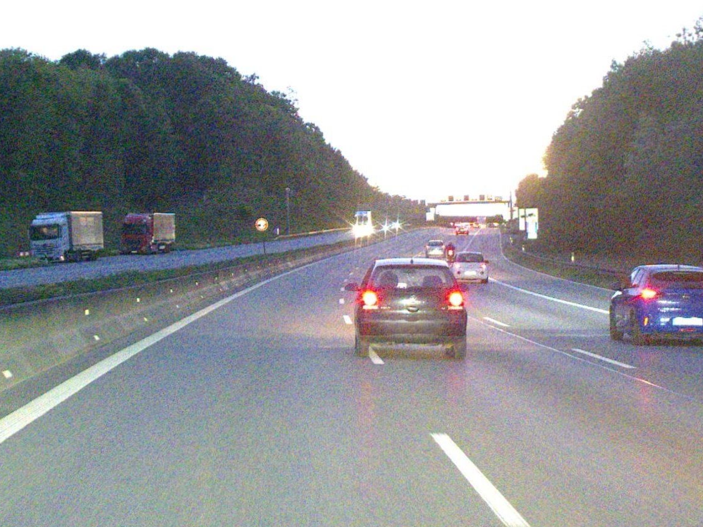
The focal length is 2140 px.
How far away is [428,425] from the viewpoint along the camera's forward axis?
19154mm

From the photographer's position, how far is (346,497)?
534 inches

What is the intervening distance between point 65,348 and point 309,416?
805cm

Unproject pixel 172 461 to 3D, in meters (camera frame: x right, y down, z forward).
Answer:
(-1.31, 1.44, 15.67)

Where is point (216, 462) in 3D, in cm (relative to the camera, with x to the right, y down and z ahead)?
(-98, 145, 1560)

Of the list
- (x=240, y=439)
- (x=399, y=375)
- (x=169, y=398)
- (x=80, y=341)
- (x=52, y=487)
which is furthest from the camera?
(x=80, y=341)

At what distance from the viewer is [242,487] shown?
14.0m

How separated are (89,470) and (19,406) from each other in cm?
549

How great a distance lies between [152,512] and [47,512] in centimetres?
61

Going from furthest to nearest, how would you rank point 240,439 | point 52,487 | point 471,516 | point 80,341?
point 80,341 > point 240,439 > point 52,487 > point 471,516

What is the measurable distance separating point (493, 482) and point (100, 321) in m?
18.8

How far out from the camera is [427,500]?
13.5 meters

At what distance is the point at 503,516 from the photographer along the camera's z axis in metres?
12.6

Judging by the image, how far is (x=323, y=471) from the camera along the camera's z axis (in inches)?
594

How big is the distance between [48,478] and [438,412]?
7.04 m

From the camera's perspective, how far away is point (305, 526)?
12.1 metres

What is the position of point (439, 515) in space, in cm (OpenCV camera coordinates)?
(52, 148, 1264)

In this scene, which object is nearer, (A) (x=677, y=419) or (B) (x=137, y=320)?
(A) (x=677, y=419)

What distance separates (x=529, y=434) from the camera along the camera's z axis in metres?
18.4

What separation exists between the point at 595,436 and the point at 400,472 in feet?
12.0

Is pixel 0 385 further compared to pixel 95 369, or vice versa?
pixel 95 369

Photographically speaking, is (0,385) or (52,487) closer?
(52,487)

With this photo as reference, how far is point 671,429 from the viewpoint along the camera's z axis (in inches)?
757
